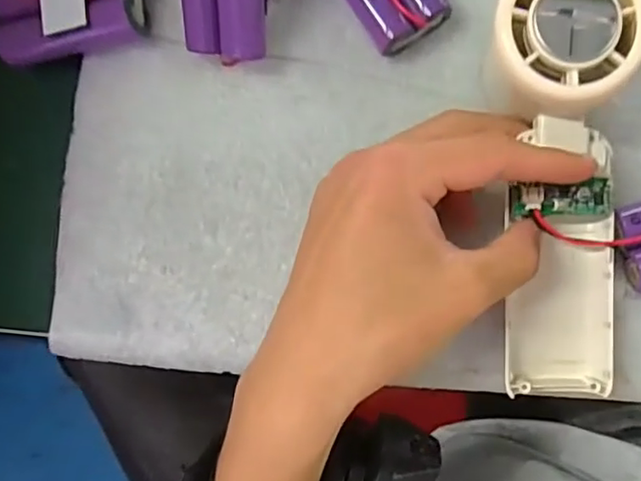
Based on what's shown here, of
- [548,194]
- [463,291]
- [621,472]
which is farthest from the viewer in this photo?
[621,472]

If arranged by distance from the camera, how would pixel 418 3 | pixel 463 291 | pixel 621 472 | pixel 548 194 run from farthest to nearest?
pixel 621 472 → pixel 418 3 → pixel 548 194 → pixel 463 291

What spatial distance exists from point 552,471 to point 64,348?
11.47 inches

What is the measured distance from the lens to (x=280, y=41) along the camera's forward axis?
276mm

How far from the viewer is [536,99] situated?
211 mm

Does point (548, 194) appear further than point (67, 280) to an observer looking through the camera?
No

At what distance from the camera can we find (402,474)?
0.760 feet

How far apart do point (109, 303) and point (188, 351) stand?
0.041 meters

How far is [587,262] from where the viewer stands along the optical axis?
0.235 meters

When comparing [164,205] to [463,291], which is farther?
[164,205]

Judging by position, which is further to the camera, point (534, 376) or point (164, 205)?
point (164, 205)

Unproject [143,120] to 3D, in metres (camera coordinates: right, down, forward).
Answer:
(-0.075, -0.052, 0.282)

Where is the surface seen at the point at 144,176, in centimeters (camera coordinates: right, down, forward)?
(-7.4, -2.7, 27.9)

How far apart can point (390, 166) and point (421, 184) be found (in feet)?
0.038

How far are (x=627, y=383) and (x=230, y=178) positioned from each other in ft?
0.633

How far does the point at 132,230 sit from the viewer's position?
0.919ft

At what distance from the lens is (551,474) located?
14.37 inches

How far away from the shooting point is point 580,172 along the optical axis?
0.205 meters

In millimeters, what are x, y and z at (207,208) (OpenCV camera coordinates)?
(-47, -13, 274)

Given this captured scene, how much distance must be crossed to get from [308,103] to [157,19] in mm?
76

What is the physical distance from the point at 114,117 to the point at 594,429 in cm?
35.5

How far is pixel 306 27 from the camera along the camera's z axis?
27.6cm

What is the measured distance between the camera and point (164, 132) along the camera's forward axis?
0.918 ft
